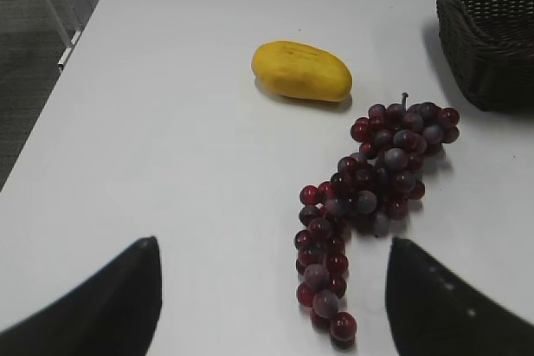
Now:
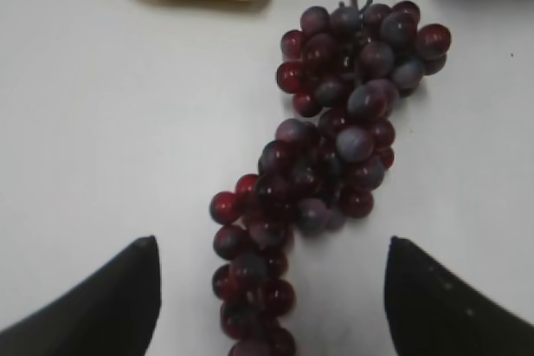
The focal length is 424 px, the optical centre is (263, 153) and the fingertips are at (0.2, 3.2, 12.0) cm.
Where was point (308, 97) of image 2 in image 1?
[369, 145]
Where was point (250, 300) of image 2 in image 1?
[318, 247]
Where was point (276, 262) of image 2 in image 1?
[338, 242]
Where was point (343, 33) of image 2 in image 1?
[394, 116]
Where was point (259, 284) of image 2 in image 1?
[325, 239]
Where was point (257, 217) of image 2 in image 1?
[330, 197]
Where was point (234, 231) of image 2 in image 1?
[313, 208]
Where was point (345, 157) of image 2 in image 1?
[390, 165]
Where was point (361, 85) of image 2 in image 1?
[401, 130]
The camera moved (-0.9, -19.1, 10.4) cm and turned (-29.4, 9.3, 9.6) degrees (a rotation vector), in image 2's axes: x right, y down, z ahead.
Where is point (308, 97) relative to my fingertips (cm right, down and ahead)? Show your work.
In image 1: (369, 145)
Lens distortion: small
Without the rotation = (369, 145) rotated by (29.4, -9.3, -9.6) degrees = (285, -108)
Shift in y = -108 − 97 = -205 px
Pixels from centre = -108 − 153 = -261 px
Depth = (focal length × move down − pixels from centre × move ahead) ÷ shift = (424 × (-19.1) − (-261) × 10.4) ÷ (-205) = (-8098.4 − (-2714.4)) ÷ (-205) = -5384 ÷ (-205) = 26.3 cm
Right of the camera = (x − centre x) × depth ÷ focal length = (308 − 263) × 26.3 ÷ 424 = 2.8 cm
Down from the camera = (y − centre y) × depth ÷ focal length = (97 − 153) × 26.3 ÷ 424 = -3.5 cm
From the fingertips = (right, down, depth) − fingertips = (2.8, -3.5, 26.3) − (0.2, 3.2, 12.0) = (2.6, -6.7, 14.3) cm
Would closing now pinch that exact spot? no
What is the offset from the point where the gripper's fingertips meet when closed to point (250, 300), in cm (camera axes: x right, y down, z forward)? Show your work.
In image 1: (318, 247)
Lens distortion: small
Without the rotation = (318, 247) rotated by (29.4, -9.3, -9.6) degrees = (244, 20)
Shift in y = 20 − 300 = -280 px
Pixels from centre = 20 − 153 = -133 px
Depth = (focal length × move down − pixels from centre × move ahead) ÷ shift = (424 × (-19.1) − (-133) × 10.4) ÷ (-280) = (-8098.4 − (-1383.2)) ÷ (-280) = -6715.2 ÷ (-280) = 24.0 cm
Right of the camera = (x − centre x) × depth ÷ focal length = (250 − 263) × 24.0 ÷ 424 = -0.7 cm
Down from the camera = (y − centre y) × depth ÷ focal length = (300 − 153) × 24.0 ÷ 424 = 8.3 cm
From the fingertips = (right, down, depth) − fingertips = (-0.7, 8.3, 24.0) − (0.2, 3.2, 12.0) = (-0.9, 5.1, 12.0) cm
Would closing now pinch that exact spot? no
